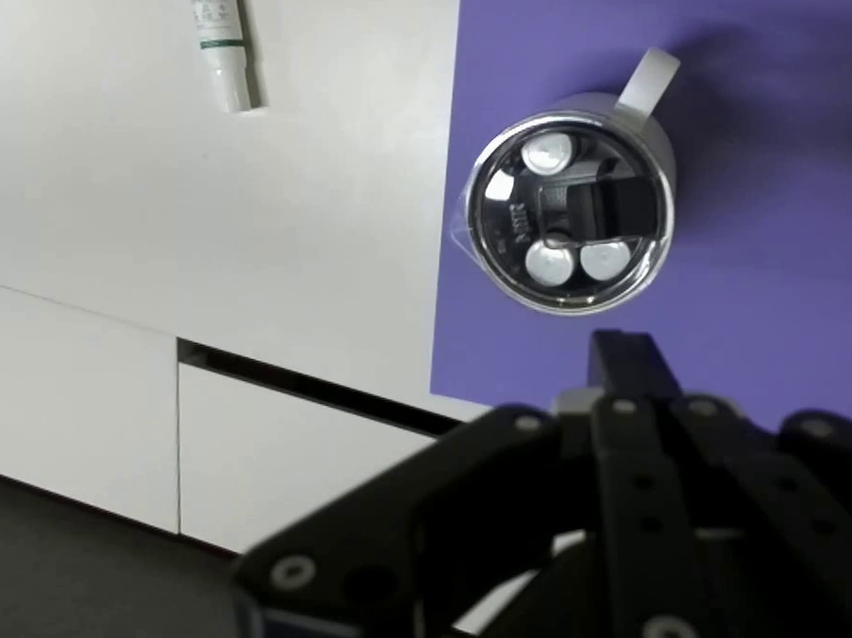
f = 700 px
<question>What's the lid near x=567, y=216's width in cm? No need to be exact. Just the number.</question>
<answer>8</answer>
<question>Range to the lid near x=567, y=216 in cm? No need to be exact. Just the number.</question>
<answer>29</answer>
